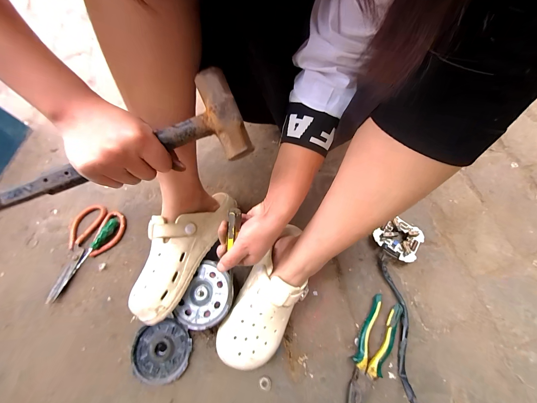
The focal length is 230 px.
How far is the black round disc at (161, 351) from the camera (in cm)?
42.1
